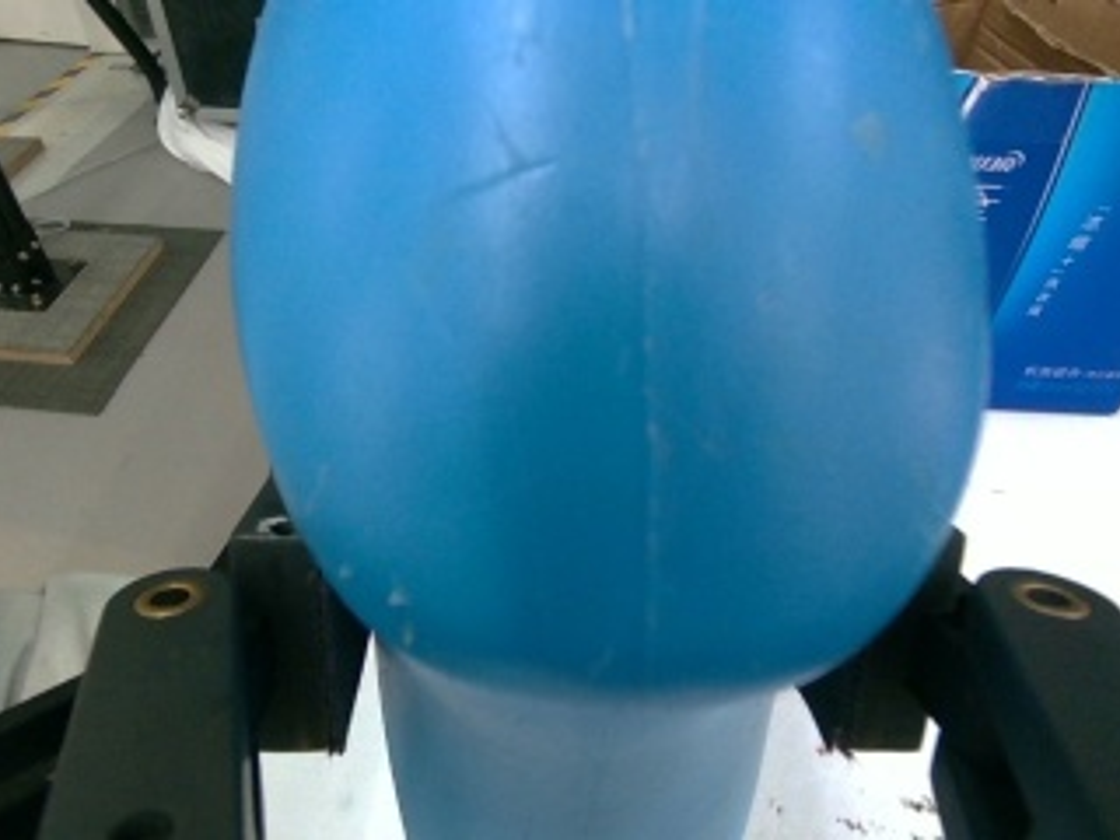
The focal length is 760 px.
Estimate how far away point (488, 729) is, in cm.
7.3
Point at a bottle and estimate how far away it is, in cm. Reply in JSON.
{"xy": [614, 351], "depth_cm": 4.8}
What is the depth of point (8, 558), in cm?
109.3
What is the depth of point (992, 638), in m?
0.065
